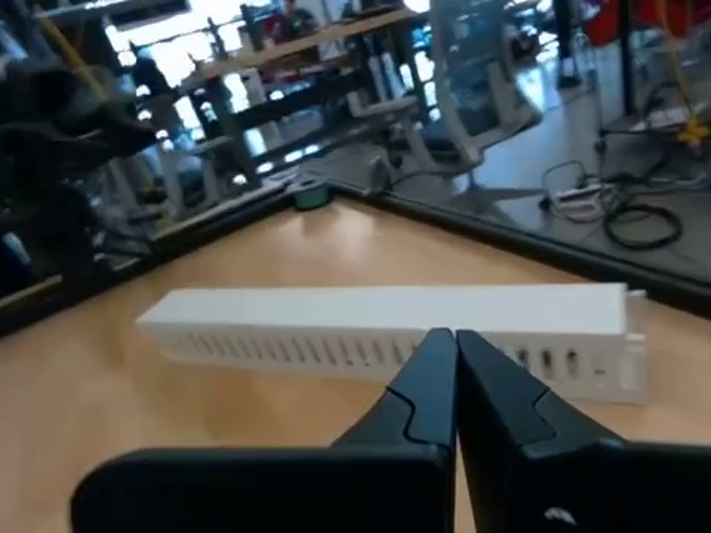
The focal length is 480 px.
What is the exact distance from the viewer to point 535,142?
2.967 metres

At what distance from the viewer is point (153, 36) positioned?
3.143m

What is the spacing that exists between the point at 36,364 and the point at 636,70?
3249 mm

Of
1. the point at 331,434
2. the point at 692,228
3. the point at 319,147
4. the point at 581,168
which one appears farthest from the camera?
the point at 319,147

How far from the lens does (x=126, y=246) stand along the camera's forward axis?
29.19 inches

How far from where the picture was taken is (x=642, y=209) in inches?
76.19

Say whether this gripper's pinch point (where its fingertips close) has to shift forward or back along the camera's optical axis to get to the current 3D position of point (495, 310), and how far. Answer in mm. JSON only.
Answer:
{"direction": "forward", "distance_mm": 194}

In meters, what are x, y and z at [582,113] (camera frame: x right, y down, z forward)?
(1.586, -1.069, 3.225)

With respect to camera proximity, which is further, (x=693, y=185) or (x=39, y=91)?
(x=693, y=185)

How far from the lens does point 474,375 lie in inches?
3.15

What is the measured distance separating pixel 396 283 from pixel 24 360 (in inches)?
17.20

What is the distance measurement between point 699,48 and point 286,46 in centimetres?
232.7

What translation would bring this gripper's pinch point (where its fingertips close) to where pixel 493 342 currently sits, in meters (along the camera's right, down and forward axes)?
(0.063, 0.027, 0.179)

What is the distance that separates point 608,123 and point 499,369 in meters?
3.157

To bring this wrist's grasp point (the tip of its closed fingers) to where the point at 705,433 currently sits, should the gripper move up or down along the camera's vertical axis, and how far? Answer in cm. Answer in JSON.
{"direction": "down", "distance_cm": 6.9}

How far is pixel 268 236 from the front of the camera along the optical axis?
0.706m

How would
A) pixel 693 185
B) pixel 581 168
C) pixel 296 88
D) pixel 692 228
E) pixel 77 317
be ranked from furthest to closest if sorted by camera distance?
1. pixel 296 88
2. pixel 581 168
3. pixel 693 185
4. pixel 692 228
5. pixel 77 317

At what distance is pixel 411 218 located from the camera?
60.4 cm

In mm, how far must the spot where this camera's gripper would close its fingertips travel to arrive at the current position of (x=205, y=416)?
325

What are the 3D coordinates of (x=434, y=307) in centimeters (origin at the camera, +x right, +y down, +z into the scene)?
(5.5, 2.8, 32.6)

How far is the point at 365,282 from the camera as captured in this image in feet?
1.639

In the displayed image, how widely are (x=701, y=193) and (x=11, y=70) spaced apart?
2.282 m

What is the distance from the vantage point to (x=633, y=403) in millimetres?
265

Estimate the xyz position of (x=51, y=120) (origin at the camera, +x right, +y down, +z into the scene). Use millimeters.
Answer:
(-326, -157, 553)

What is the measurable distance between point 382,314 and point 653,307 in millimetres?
197

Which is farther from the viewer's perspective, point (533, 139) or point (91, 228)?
point (533, 139)

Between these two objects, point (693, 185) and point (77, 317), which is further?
point (693, 185)
